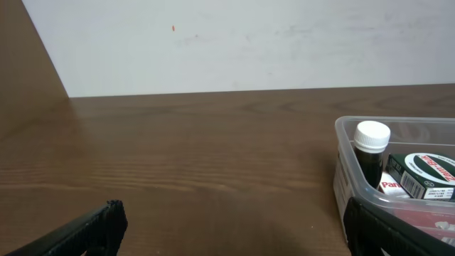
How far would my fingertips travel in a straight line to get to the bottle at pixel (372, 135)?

around 18.5 centimetres

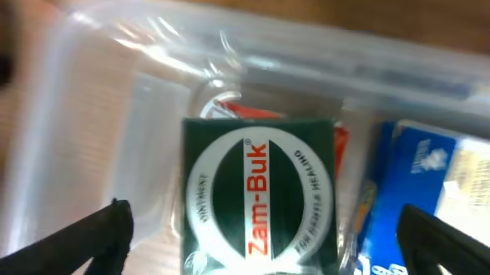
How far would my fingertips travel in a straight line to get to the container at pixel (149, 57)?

around 14.3 centimetres

